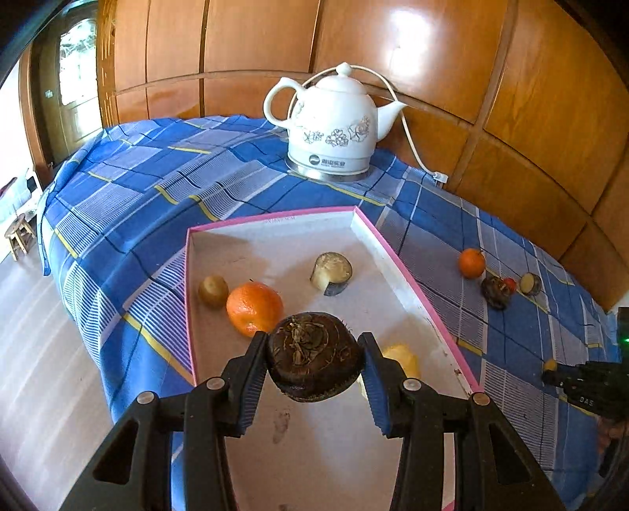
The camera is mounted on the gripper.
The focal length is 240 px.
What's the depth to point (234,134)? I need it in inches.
~19.4 in.
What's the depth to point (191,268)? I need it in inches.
~7.8 in.
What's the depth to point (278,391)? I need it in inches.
~6.2 in.
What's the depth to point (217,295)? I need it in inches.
~7.3 in.
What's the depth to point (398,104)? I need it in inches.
~12.0 in.
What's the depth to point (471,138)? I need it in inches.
~14.5 in.
